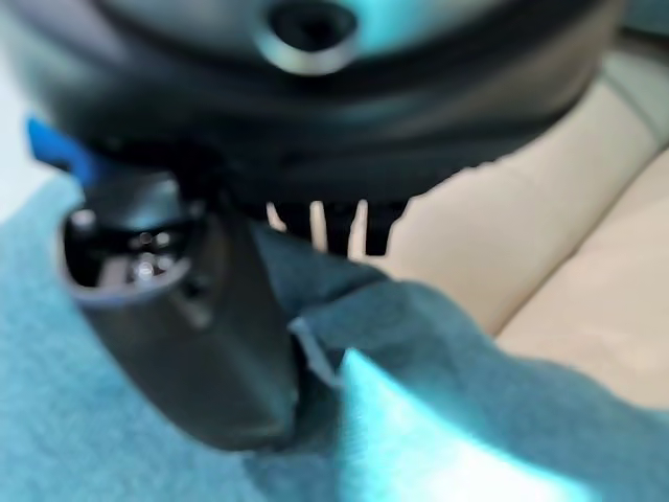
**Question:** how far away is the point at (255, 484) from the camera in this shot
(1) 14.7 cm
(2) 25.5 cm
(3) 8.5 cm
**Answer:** (3)

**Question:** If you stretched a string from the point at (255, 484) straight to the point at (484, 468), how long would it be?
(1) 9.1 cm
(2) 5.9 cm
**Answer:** (2)

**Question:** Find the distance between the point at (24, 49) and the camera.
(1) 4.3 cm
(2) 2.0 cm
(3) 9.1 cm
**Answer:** (1)

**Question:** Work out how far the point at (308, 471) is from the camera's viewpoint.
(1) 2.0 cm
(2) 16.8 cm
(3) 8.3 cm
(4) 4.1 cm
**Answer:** (3)

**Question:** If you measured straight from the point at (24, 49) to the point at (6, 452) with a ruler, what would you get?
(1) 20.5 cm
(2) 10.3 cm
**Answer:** (2)

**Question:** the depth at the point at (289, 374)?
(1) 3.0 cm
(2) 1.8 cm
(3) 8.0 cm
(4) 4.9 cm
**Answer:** (3)

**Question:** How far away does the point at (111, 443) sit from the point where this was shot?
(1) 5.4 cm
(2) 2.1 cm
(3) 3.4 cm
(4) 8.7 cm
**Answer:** (4)

